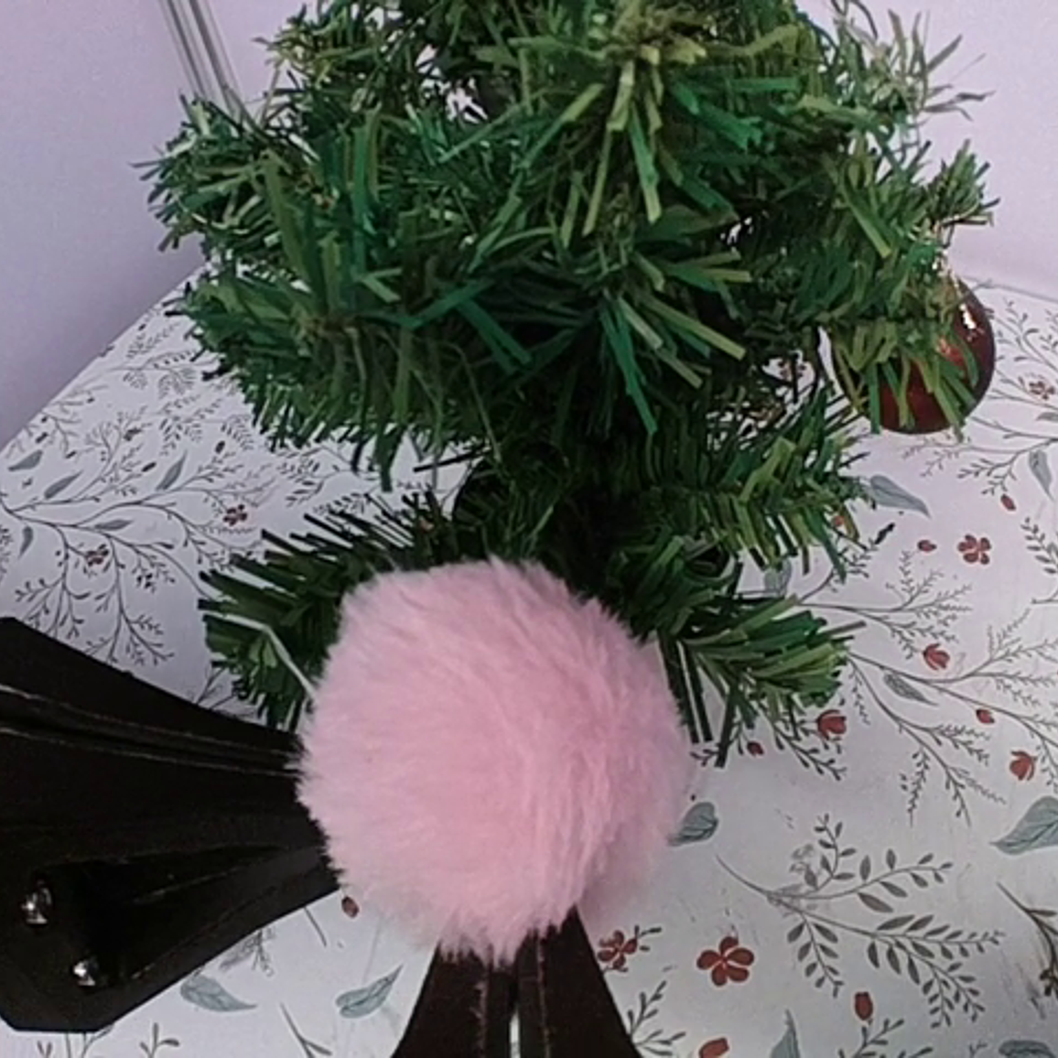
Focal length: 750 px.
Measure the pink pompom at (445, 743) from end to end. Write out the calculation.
True size ~ 4.7 cm
Edge pixels: (315, 700), (677, 820)
Size in the image = sqrt((677 - 315)**2 + (820 - 700)**2) = 381 px
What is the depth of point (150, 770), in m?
0.10
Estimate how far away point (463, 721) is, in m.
0.08
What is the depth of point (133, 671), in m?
0.32
